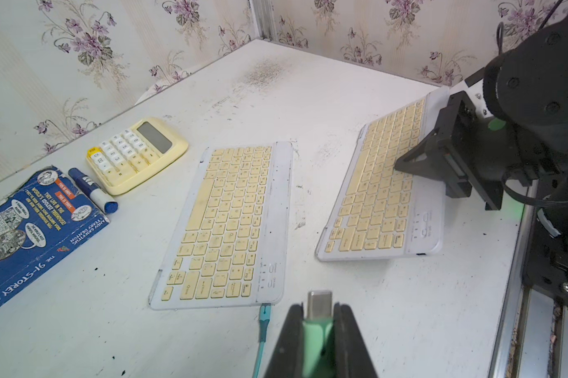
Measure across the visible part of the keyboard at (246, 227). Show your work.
True size ≈ 14.8 cm
Edge pixels: (178, 222), (286, 230)
Apparent size = √((286 - 178)² + (230 - 222)²) = 108 px
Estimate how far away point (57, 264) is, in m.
0.341
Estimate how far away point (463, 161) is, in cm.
24.3
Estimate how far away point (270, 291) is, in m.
0.300
